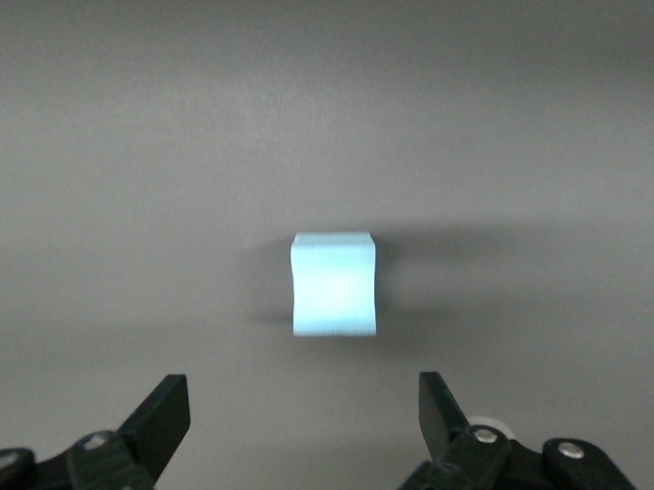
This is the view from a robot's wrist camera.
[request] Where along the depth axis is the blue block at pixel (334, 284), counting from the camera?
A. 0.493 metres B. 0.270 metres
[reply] B
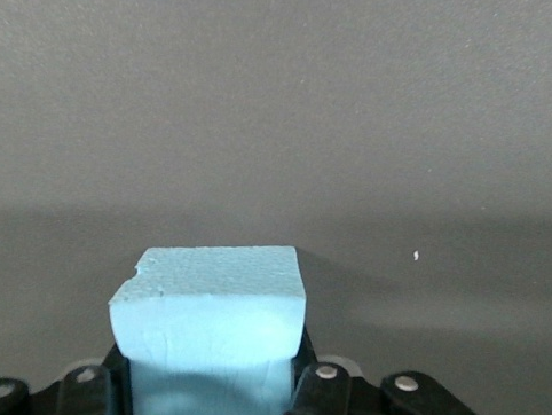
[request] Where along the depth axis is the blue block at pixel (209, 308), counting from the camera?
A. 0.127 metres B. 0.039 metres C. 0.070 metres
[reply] A
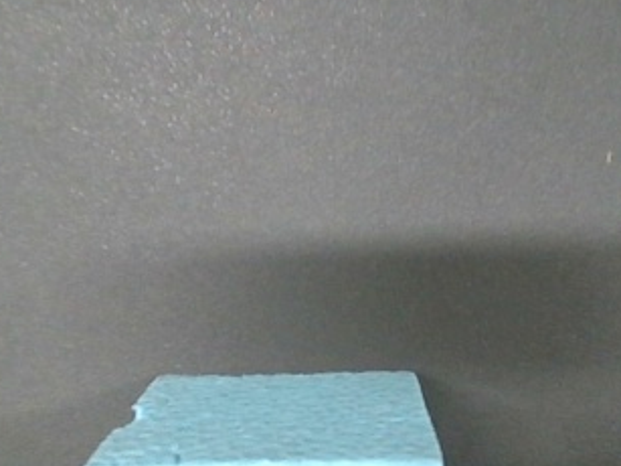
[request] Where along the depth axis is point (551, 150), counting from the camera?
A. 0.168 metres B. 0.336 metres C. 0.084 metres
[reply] A
